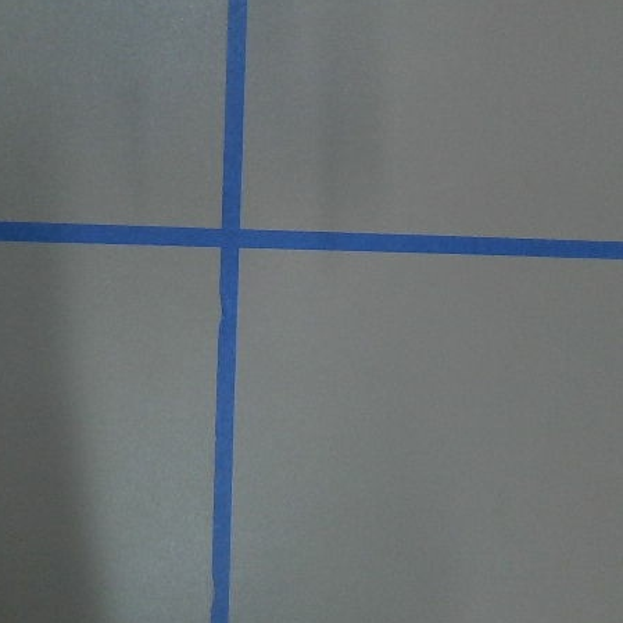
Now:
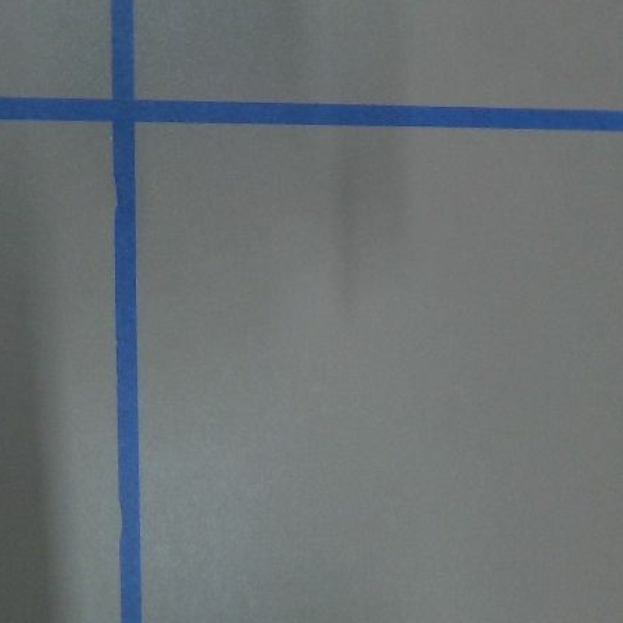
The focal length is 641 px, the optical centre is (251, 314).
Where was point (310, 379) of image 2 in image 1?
[379, 469]
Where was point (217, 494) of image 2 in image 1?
[295, 566]
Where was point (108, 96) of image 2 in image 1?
[219, 226]
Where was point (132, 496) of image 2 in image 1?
[223, 566]
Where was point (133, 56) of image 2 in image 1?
[241, 192]
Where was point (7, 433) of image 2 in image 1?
[119, 511]
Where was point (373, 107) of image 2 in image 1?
[442, 238]
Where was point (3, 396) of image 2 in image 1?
[117, 479]
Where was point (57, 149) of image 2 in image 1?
[173, 269]
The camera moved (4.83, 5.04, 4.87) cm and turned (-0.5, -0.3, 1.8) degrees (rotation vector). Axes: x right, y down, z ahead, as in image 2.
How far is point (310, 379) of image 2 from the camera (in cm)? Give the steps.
In image 1: (379, 469)
Lens distortion: small
Corrected for the turn = (379, 469) rotated by (0.5, 0.3, -1.8) degrees = (387, 459)
Shift in y = 459 − 379 = 80 px
Pixels from centre = 459 − 314 = 145 px
Depth = (focal length × move down − pixels from centre × move ahead) / shift = (641 × 5.04 − 145 × 4.87) / 80 = (3230.64 − 706.15) / 80 = 2524.49 / 80 = 31.6 cm
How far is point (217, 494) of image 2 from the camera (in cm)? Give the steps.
In image 1: (295, 566)
Lens distortion: small
Corrected for the turn = (295, 566) rotated by (0.5, 0.3, -1.8) degrees = (306, 558)
Shift in x = 306 − 217 = 89 px
Pixels from centre = 306 − 251 = 55 px
Depth = (focal length × move right − pixels from centre × move ahead) / shift = (641 × 4.83 − 55 × 4.87) / 89 = (3096.03 − 267.85) / 89 = 2828.18 / 89 = 31.8 cm
